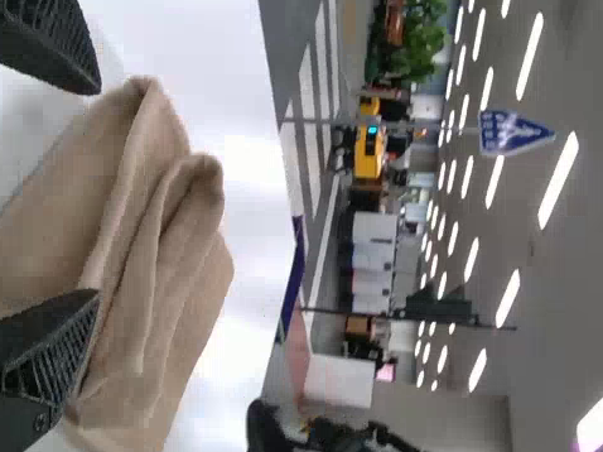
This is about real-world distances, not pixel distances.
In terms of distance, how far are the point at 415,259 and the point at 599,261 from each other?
20.024ft

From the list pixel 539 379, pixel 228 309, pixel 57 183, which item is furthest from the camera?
pixel 539 379

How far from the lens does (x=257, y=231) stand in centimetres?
70.1

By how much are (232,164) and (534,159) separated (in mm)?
6413

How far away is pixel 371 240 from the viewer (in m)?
9.05

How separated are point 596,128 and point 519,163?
2.38 meters

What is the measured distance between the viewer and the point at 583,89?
4793mm

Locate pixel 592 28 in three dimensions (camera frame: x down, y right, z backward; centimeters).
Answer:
(-188.7, 277.2, -465.6)

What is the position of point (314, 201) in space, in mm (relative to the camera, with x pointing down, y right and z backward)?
(-318, 161, -6241)

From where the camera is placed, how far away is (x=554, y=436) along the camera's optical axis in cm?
496.1

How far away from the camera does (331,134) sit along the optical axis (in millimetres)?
7337

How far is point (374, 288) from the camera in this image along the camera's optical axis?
9481 millimetres

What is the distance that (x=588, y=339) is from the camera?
439.6 centimetres

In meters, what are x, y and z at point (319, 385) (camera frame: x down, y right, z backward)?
(2.068, 0.231, -6.615)

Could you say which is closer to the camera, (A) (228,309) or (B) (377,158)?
(A) (228,309)

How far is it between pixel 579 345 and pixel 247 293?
474.0 cm

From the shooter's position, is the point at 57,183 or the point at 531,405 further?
the point at 531,405

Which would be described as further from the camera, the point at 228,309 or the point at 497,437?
the point at 497,437

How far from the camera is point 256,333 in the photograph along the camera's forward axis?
2.445ft

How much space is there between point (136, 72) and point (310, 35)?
510.9 cm

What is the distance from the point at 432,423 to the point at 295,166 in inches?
152.19

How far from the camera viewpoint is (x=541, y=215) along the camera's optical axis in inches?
223.28

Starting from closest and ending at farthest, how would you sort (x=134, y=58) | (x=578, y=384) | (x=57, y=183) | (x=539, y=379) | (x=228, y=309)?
(x=57, y=183)
(x=134, y=58)
(x=228, y=309)
(x=578, y=384)
(x=539, y=379)
